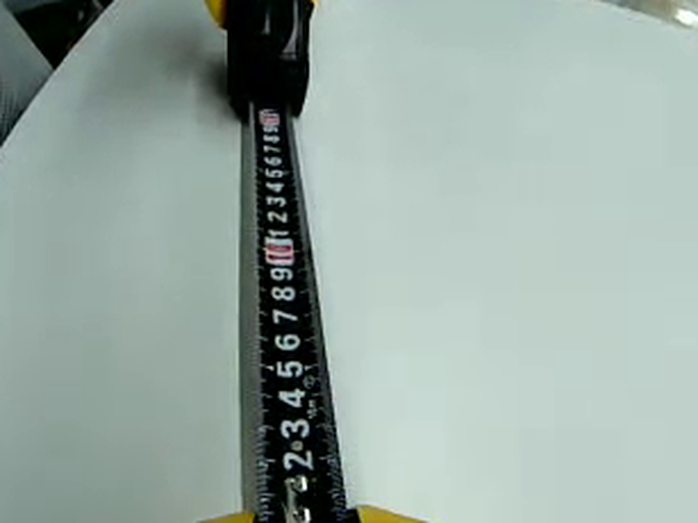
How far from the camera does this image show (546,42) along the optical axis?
1.339 ft

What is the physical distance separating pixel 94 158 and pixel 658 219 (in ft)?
1.051

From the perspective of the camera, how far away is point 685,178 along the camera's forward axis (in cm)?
27.4

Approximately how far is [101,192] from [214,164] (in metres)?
0.059

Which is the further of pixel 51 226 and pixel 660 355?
pixel 51 226

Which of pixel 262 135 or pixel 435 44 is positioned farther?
pixel 435 44

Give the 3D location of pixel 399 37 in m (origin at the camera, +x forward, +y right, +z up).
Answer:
(0.365, 0.044, 0.184)

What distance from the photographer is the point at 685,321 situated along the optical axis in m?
0.189

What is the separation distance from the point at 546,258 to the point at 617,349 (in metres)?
0.053

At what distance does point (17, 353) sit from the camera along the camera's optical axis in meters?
0.150

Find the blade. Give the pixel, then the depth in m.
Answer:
(289, 355), 0.151 m

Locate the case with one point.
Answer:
(267, 42)

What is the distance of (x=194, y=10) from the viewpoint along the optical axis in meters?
0.403

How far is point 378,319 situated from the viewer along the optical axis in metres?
0.177

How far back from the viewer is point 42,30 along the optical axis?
95.2cm

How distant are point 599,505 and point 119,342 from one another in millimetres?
180

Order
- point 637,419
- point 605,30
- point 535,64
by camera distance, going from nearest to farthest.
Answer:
1. point 637,419
2. point 535,64
3. point 605,30

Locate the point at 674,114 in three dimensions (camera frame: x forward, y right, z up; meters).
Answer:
(0.346, 0.293, 0.132)

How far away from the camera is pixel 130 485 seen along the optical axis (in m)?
0.126
